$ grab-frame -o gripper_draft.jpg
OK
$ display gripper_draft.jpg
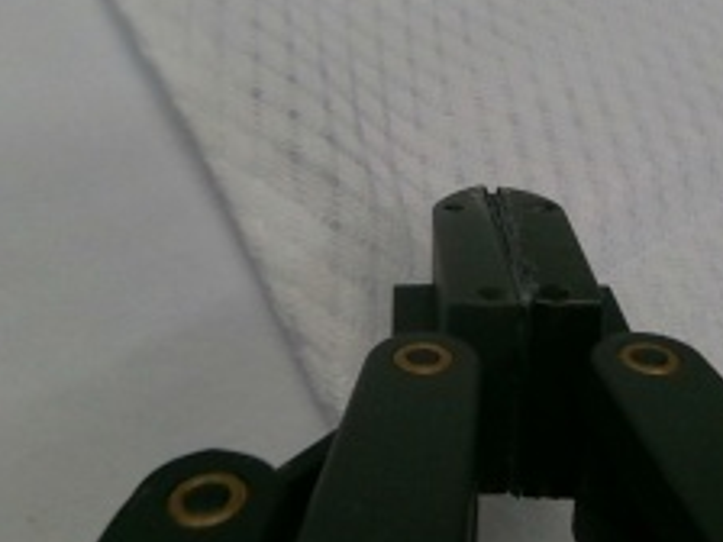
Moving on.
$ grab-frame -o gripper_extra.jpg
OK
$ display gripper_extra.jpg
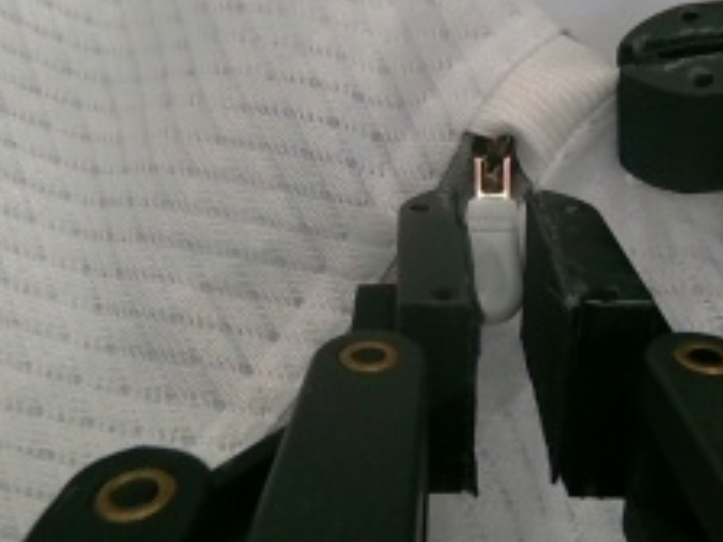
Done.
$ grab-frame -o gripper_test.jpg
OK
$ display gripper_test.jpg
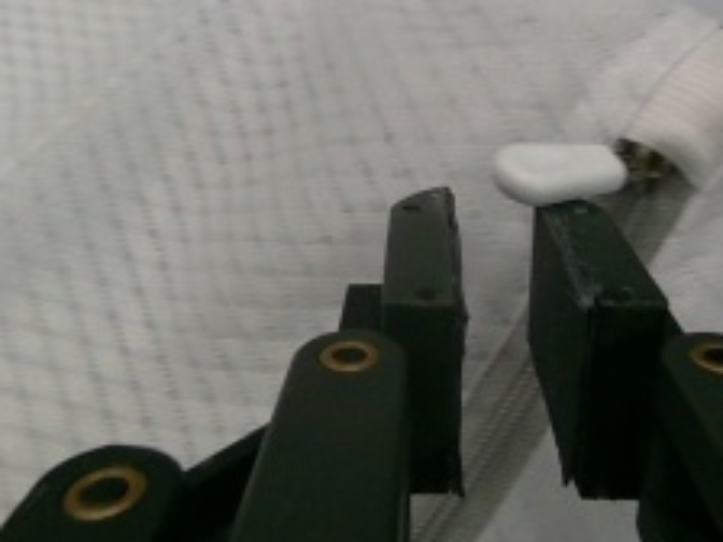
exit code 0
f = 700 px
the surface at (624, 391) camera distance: 7.2 centimeters
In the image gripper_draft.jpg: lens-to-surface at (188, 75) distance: 13.5 centimeters
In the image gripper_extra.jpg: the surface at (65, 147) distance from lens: 13.8 centimeters
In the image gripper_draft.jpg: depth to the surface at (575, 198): 12.7 centimeters
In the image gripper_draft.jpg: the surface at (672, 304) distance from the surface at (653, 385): 5.6 centimeters
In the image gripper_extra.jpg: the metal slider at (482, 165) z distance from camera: 10.2 centimeters
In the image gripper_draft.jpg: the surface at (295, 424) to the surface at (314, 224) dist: 3.5 centimeters
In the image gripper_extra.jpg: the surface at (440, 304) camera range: 7.7 centimeters
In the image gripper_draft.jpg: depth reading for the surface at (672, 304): 11.8 centimeters
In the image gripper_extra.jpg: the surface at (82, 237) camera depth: 13.0 centimeters
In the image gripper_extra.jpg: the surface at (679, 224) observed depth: 12.6 centimeters
